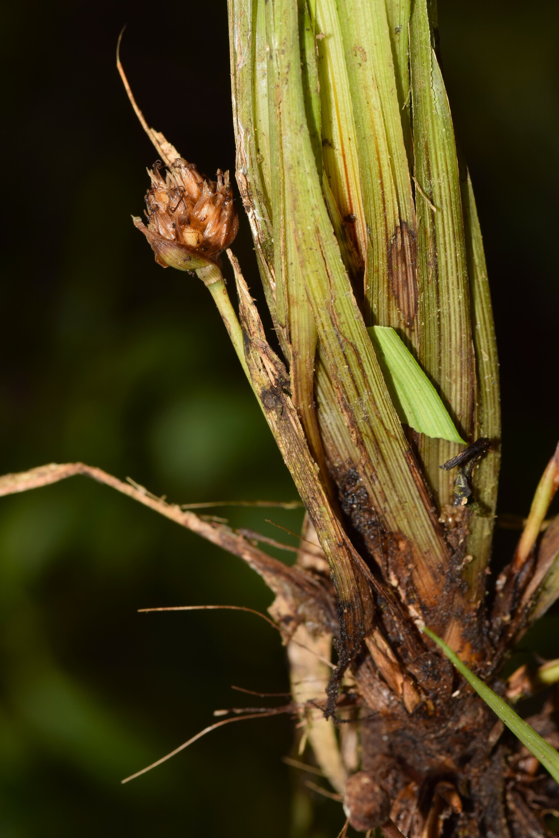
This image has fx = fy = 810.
Is the small green leaf tip located at (410,387) out past 45 mm from the camera? (yes/no)
Answer: yes
Could you tell me how far apart the slender green stem located at (225,309) and the small green leaf tip located at (410,387) really are?
Answer: approx. 21 mm
How far off is the slender green stem located at (225,309) from whoever took this picture?
Answer: approx. 85 mm
How far does the camera sit from the spot at pixel (365,23)?
Answer: approx. 76 mm
Need depth of the spot at pixel (372,107) from the camera.
Answer: approx. 77 mm
Check whether the distance from the camera to the spot at pixel (385,616) exceeds 40 mm. (yes/no)
Answer: yes
